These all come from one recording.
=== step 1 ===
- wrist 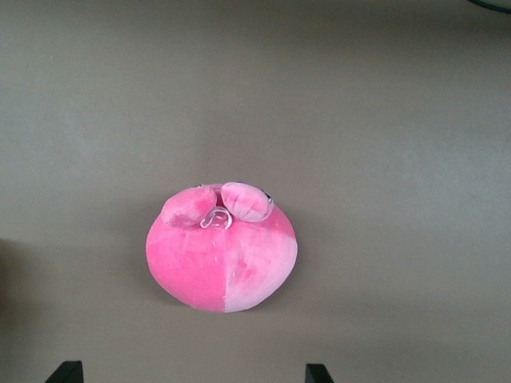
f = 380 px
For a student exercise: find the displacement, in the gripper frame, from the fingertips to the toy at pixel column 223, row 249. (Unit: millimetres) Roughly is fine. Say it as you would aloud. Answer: right by thirteen millimetres; up by sixteen millimetres; forward by two hundred fifty-one millimetres
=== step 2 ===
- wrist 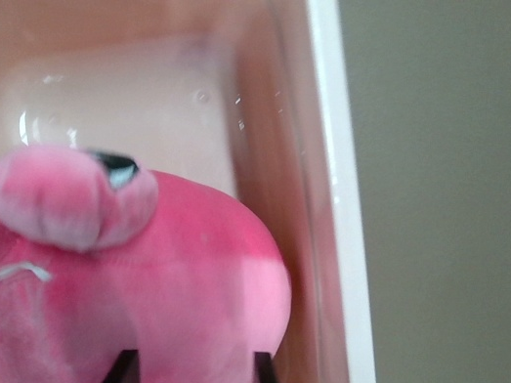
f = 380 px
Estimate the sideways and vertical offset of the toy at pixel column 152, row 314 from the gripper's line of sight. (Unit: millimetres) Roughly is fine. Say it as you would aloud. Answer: left by twenty-one millimetres; up by twenty-four millimetres
